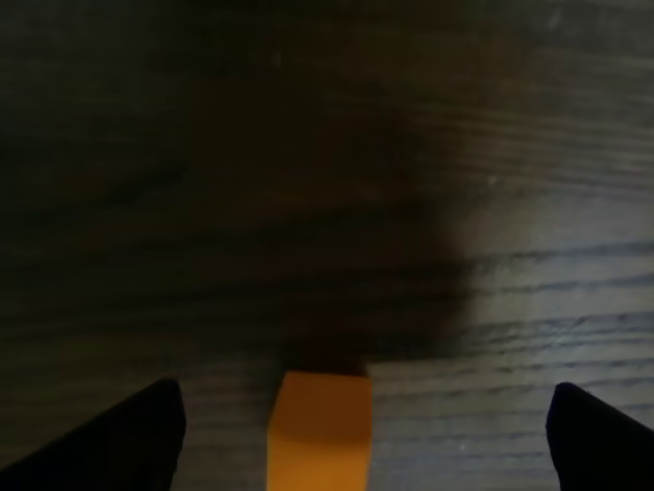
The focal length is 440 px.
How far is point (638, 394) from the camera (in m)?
0.136
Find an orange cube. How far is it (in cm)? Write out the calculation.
Location: (322, 430)
Endpoints: (267, 430), (371, 433)
Span in the image = √((371 - 267)² + (433 - 430)²) = 104 px
Actual span ≈ 2.5 cm
Distance = focal length × actual span / span in the image = 440 × 2.5 / 104 = 10.6 cm
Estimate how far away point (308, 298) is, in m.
0.128
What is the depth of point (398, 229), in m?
0.124
